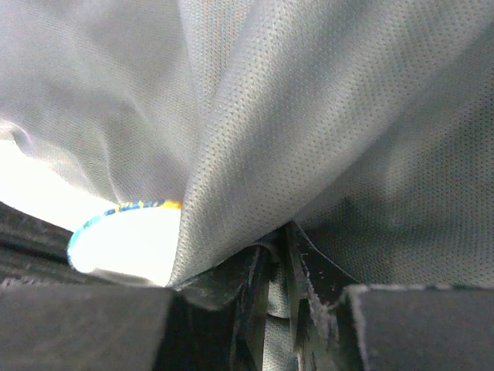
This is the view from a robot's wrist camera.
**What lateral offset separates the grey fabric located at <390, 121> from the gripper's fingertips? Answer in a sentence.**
Relative to the jaws, the side-to-side position of the grey fabric located at <390, 121> is 3.2 centimeters right.

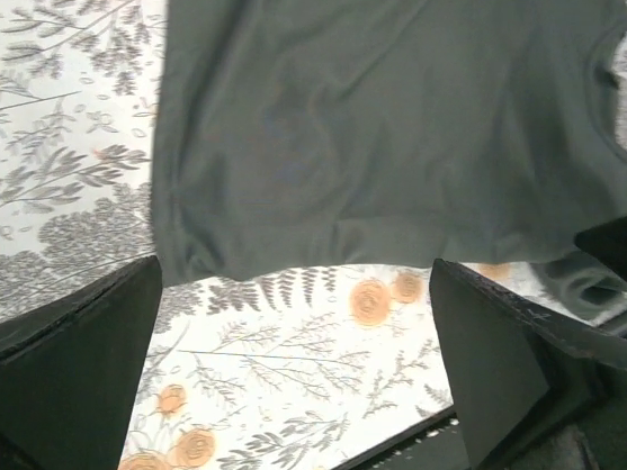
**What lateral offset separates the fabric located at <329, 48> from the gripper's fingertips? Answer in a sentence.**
Relative to the jaws, the side-to-side position of the fabric located at <329, 48> is 2.4 centimeters right.

